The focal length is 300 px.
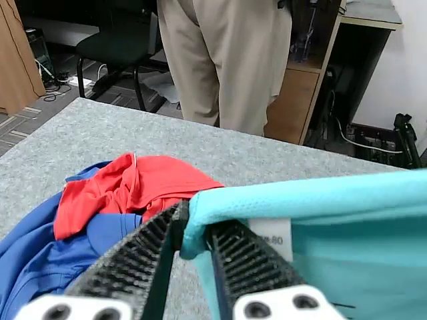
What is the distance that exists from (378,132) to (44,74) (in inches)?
79.15

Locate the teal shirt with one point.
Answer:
(320,227)

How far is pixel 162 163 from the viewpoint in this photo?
0.522m

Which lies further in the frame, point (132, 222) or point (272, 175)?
point (272, 175)

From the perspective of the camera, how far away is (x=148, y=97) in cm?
184.3

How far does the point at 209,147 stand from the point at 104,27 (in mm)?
1538

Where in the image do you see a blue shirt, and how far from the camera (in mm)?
[40,267], 391 mm

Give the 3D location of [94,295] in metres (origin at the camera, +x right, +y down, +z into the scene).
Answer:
(-0.028, 0.035, 0.077)

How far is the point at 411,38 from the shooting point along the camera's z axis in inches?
45.40

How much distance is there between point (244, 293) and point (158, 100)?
1799mm

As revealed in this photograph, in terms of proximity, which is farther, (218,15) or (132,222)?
(218,15)

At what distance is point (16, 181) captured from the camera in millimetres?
544

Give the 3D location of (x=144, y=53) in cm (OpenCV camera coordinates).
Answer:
(-29.6, -49.5, 146.9)

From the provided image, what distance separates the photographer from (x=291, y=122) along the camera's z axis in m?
1.246

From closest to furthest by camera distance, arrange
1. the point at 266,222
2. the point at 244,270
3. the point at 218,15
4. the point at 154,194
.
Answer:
the point at 244,270 < the point at 266,222 < the point at 154,194 < the point at 218,15

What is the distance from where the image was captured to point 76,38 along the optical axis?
2188 millimetres

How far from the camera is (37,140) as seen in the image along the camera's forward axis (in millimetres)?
634

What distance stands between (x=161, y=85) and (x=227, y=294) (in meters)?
1.931

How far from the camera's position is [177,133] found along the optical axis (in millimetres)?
628
